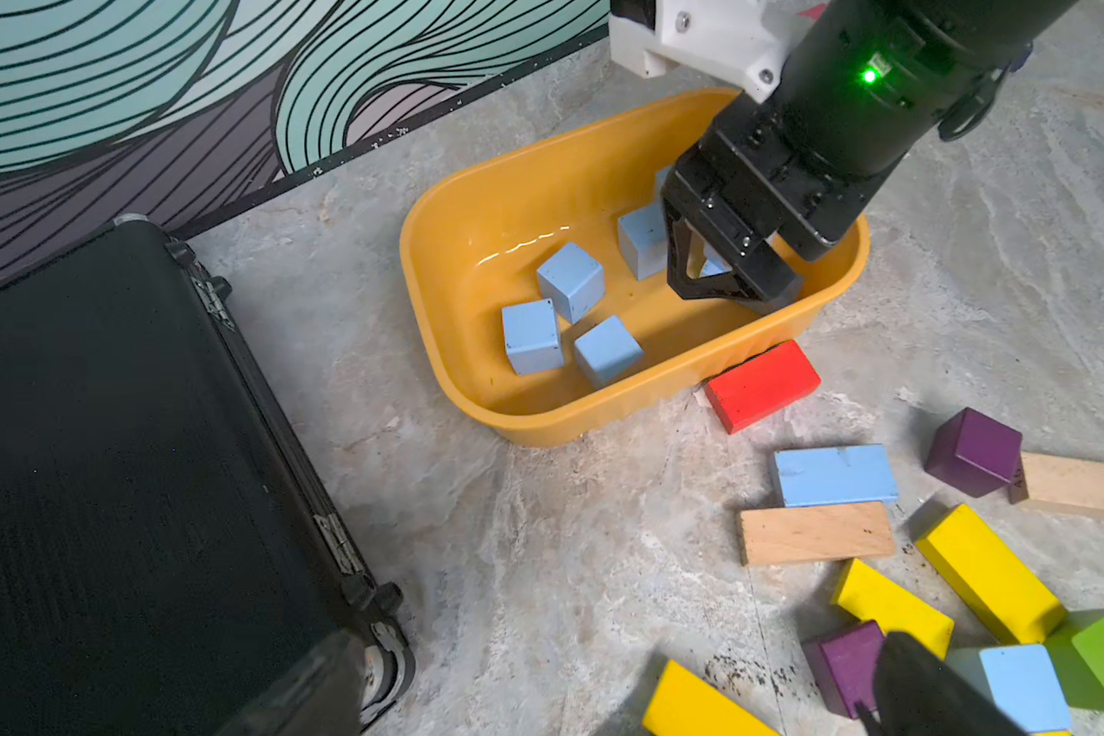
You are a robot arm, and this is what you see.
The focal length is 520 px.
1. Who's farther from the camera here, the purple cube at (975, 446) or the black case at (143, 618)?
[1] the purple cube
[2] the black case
[1] the purple cube
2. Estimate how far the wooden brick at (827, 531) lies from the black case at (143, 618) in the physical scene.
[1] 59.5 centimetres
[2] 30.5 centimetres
[2] 30.5 centimetres
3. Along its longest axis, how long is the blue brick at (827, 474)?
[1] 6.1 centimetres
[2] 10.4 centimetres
[1] 6.1 centimetres
